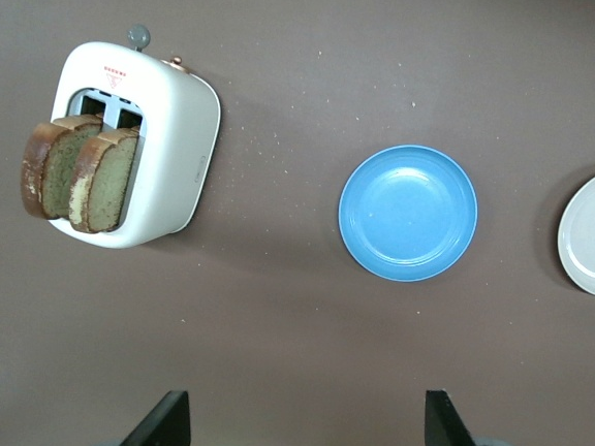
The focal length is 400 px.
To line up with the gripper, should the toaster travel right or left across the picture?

right

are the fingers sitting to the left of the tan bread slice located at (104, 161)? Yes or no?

No

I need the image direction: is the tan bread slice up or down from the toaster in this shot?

down

